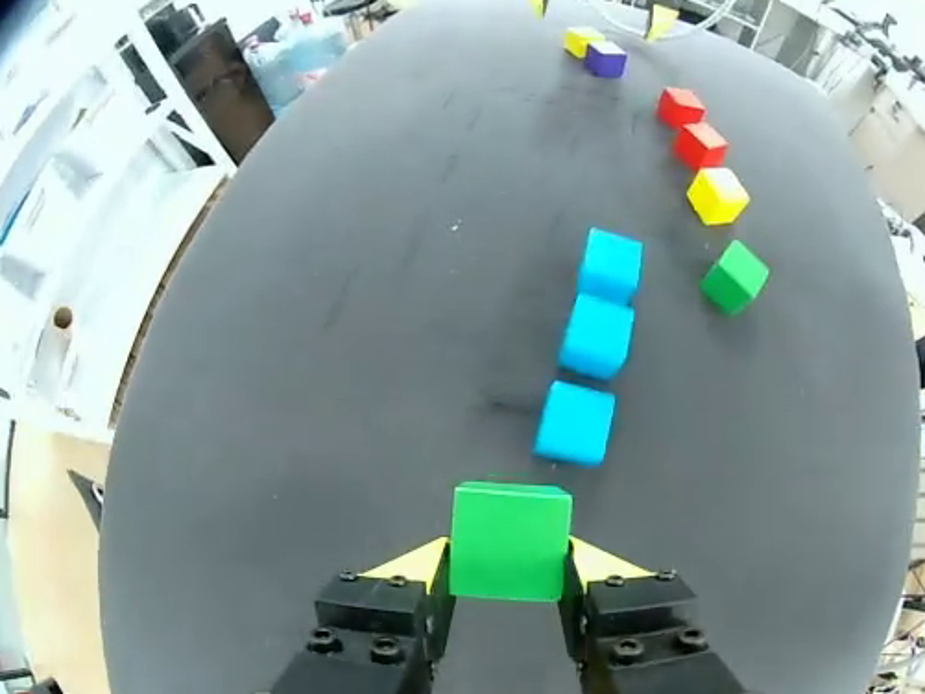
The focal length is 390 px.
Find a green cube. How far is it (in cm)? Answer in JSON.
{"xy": [510, 526], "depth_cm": 10.0}
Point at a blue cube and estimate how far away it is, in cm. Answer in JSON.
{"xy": [580, 414], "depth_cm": 17.7}
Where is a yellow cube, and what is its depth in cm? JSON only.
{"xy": [719, 198], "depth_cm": 21.3}
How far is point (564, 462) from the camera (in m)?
0.200
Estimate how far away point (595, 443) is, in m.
0.173
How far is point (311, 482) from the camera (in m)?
0.196
